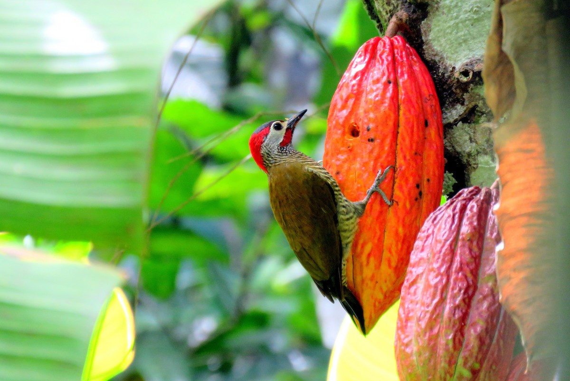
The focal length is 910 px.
the orange cacao pod located at column 373, row 143 depth (from camera):
0.670 meters
the orange cacao pod located at column 373, row 143_width:
0.088 meters
the golden-olive woodpecker distance from lens:
0.803 meters
max dimension of the orange cacao pod located at column 373, row 143:
0.218 meters
